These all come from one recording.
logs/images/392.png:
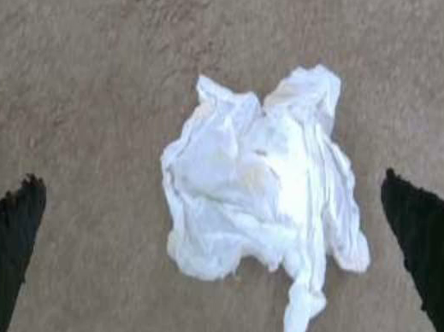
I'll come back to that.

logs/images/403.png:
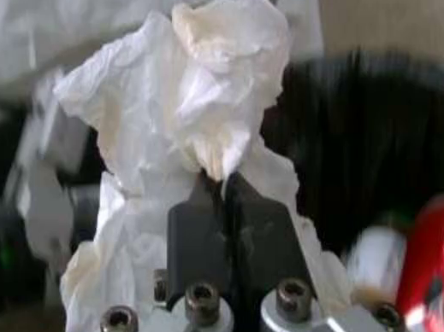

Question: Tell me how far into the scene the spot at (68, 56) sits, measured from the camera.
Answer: Approx. 454 millimetres.

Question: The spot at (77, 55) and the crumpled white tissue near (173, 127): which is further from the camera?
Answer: The spot at (77, 55).

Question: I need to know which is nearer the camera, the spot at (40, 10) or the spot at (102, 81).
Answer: The spot at (102, 81).

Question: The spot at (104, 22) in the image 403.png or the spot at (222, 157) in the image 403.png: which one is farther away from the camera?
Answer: The spot at (104, 22) in the image 403.png.

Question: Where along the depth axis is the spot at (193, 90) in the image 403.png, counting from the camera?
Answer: Approx. 132 millimetres.

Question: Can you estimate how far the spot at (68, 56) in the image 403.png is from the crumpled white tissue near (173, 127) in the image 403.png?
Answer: Approx. 368 millimetres.

